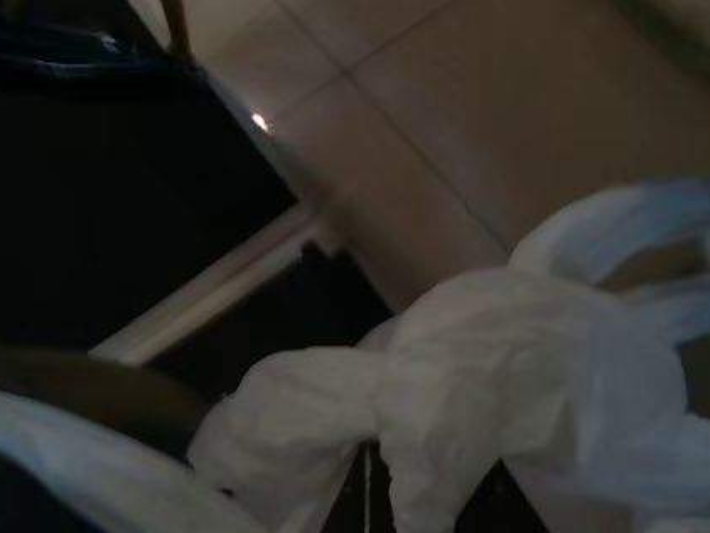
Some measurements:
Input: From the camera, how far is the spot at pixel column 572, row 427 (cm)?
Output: The depth is 10.8 centimetres.
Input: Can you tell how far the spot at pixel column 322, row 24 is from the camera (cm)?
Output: That's 103.6 centimetres.
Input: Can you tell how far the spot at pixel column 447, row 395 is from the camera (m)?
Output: Roughly 0.087 metres.
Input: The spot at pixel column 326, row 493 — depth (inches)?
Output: The spot at pixel column 326, row 493 sits about 4.2 inches away.
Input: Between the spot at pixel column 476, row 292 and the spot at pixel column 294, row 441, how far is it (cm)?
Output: It's about 3.7 centimetres.
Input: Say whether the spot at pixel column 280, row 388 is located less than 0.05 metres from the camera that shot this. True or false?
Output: False.
